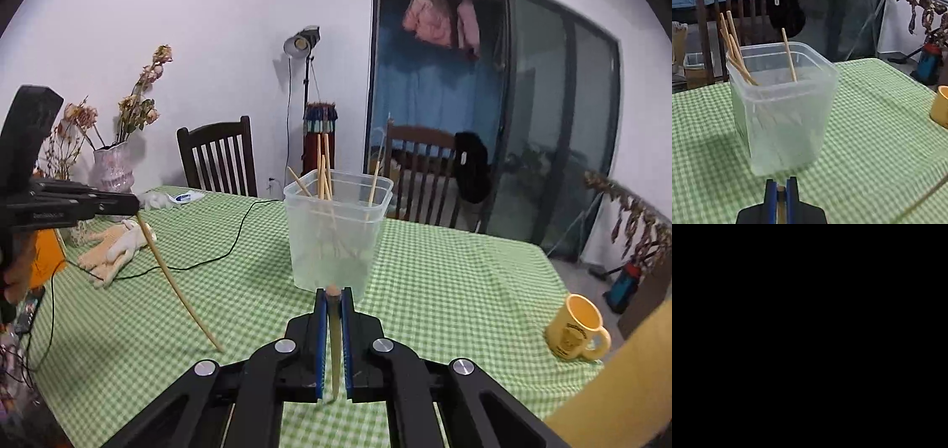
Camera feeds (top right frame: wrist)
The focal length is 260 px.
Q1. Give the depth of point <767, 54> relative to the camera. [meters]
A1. 0.433 m, roughly.

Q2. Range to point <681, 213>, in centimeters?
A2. About 32.5 cm from the camera.

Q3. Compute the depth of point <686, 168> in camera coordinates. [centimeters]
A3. About 39.9 cm.

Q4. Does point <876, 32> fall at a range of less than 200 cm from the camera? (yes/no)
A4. No

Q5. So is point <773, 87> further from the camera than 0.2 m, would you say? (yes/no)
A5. Yes

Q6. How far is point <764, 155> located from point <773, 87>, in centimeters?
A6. It's about 12.0 cm.

